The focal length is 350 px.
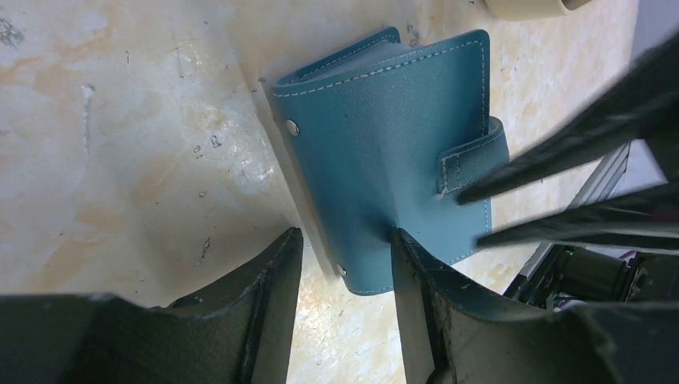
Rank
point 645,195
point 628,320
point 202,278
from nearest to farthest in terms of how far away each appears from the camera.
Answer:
point 628,320, point 645,195, point 202,278

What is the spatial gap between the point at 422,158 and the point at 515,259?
0.266 m

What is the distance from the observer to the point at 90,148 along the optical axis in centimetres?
9.7

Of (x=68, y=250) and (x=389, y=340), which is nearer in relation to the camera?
(x=68, y=250)

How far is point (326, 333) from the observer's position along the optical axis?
0.182m

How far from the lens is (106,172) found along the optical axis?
10.1 centimetres

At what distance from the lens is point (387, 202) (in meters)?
0.139

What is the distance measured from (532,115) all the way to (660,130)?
0.658 ft

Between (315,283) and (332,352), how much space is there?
0.049 metres

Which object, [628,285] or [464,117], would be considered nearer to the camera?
[464,117]

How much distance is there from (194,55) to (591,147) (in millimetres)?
128

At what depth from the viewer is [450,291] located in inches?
3.17

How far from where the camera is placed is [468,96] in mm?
132

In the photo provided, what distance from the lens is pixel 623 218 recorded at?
9.8 centimetres

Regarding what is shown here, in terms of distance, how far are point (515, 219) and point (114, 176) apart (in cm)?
31.9

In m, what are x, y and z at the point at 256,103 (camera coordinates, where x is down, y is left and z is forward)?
(-0.033, 0.033, 0.127)

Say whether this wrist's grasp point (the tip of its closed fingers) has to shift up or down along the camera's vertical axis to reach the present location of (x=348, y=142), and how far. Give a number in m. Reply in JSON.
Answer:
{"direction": "up", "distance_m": 0.037}

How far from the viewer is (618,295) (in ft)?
1.209

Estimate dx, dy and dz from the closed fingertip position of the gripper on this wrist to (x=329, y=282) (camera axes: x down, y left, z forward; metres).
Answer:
(0.026, 0.008, 0.026)

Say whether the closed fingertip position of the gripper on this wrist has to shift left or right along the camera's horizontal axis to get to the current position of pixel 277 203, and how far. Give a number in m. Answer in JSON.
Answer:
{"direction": "left", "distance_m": 0.028}

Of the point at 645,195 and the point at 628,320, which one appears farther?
the point at 645,195

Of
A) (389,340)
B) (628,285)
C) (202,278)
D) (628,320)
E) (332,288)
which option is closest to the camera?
(628,320)

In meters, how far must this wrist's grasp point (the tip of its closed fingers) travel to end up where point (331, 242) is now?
0.008

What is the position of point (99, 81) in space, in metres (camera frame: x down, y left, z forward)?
(-0.031, 0.068, 0.095)

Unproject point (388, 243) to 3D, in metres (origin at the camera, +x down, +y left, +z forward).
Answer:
(0.022, -0.019, 0.150)

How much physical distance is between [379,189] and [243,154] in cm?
5.3

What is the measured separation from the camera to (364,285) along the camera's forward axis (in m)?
0.157
